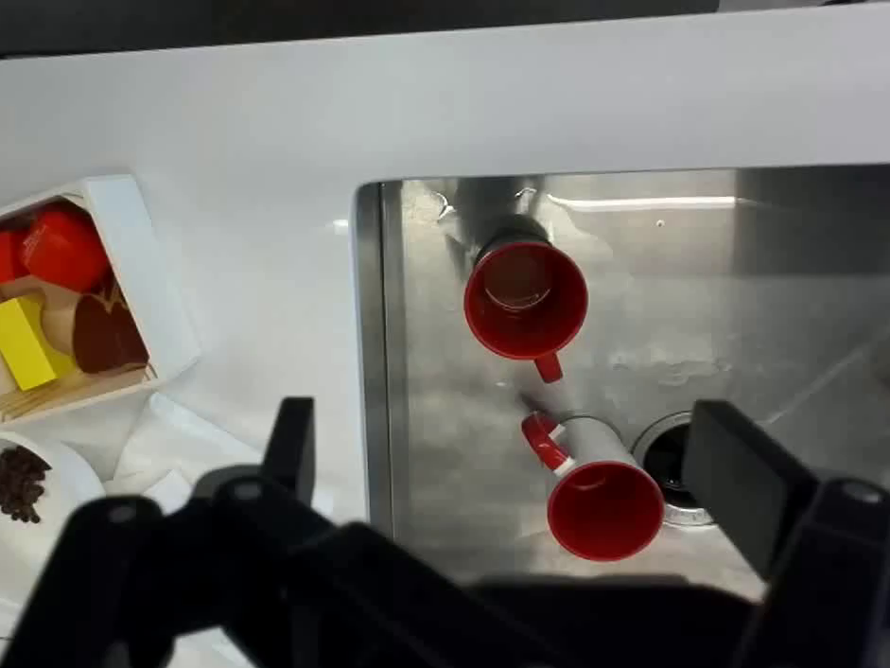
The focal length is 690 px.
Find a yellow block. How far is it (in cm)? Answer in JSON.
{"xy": [37, 362], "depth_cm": 46.8}
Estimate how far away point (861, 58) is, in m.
0.38
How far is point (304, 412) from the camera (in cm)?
14.6
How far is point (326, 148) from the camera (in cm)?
44.0
